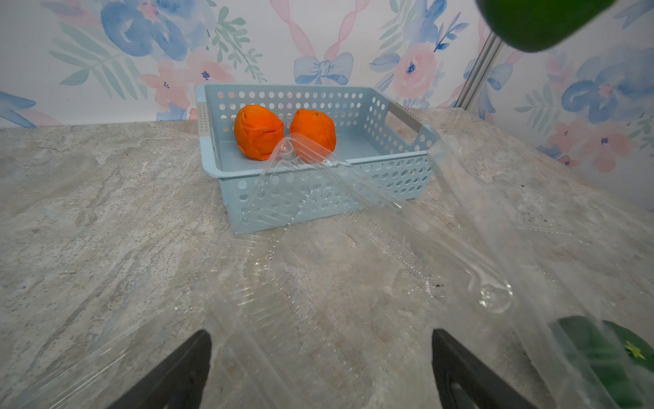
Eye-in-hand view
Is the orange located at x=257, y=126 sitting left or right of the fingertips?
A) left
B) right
A) left
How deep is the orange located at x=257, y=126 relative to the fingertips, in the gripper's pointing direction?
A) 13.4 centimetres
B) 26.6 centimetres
B) 26.6 centimetres
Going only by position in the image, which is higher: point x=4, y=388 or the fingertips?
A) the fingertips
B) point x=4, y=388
A) the fingertips
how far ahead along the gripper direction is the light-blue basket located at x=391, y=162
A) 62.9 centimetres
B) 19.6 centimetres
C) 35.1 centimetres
B) 19.6 centimetres
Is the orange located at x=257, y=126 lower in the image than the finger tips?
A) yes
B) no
B) no
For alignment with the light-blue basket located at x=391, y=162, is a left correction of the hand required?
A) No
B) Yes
A) No
